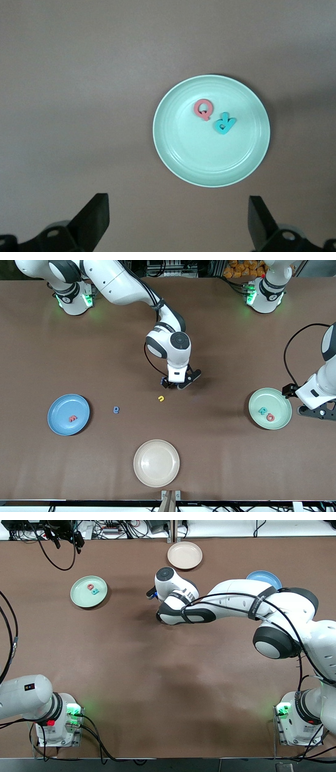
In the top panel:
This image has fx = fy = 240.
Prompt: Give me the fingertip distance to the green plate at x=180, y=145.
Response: 27.3 cm

